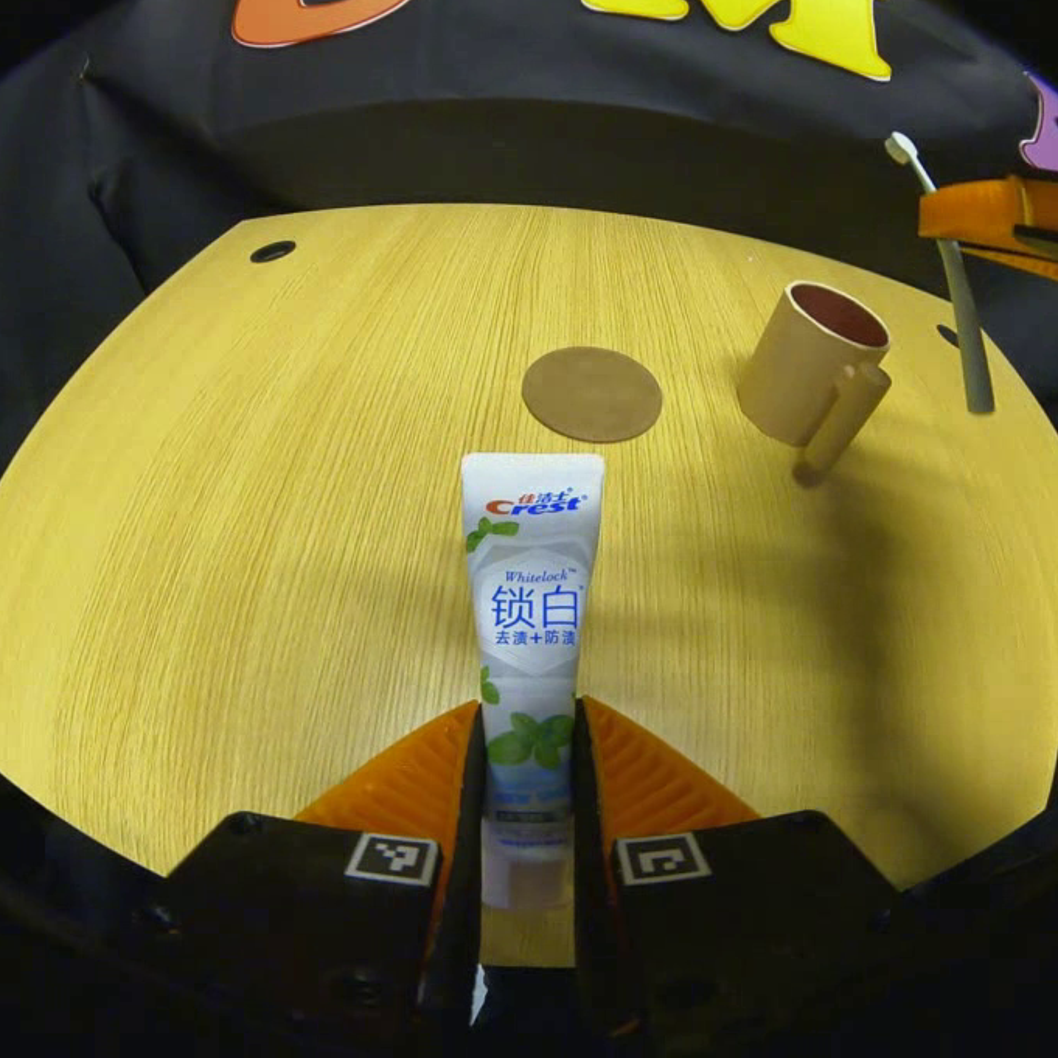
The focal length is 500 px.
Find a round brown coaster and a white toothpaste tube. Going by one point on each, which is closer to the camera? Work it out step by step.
Round brown coaster: pixel (586, 384), depth: about 31.6 cm
White toothpaste tube: pixel (532, 496), depth: about 12.4 cm
Compare the depths: 12.4 < 31.6
Answer: white toothpaste tube
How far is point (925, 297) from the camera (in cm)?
53.2
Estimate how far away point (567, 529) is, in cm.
12.4
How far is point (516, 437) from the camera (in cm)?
28.1
